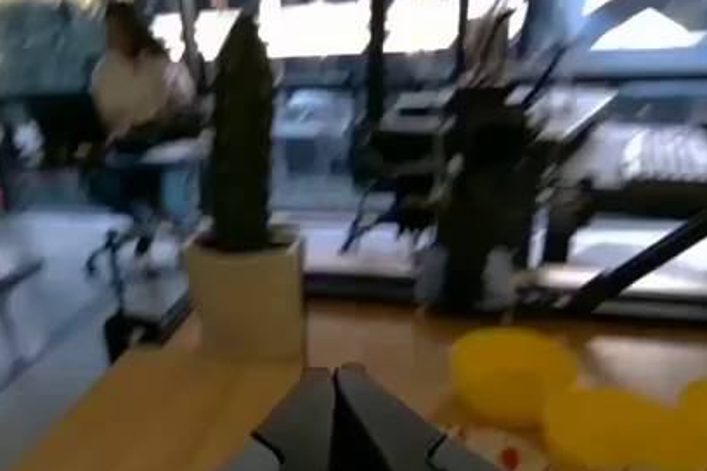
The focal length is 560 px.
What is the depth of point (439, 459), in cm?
6.8
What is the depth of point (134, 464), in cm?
44.7
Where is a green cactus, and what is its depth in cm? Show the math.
Position in the image: (243, 82)
Edge pixels: (215, 132), (269, 134)
Size in the image = sqrt((269 - 215)**2 + (134 - 132)**2) = 54 px
True size ~ 5.3 cm
Distance from the camera = focal length * true size / size in the image = 560 * 5.3 / 54 = 55.0 cm
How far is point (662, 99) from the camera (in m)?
2.813
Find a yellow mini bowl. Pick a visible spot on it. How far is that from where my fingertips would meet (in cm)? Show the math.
Where the fingertips would meet: pixel (329, 394), depth ~ 11.0 cm
Yellow mini bowl: pixel (612, 430), depth ~ 47.3 cm
Ahead = object depth - fingertip depth = 47.3 - 11.0 = 36.3 cm
Right of the fingertips ~ 27.5 cm
Down from the fingertips ~ 9.5 cm
Distance = sqrt(ahead**2 + right**2 + down**2) = sqrt(36.3**2 + 27.5**2 + 9.5**2) = 46.5 cm
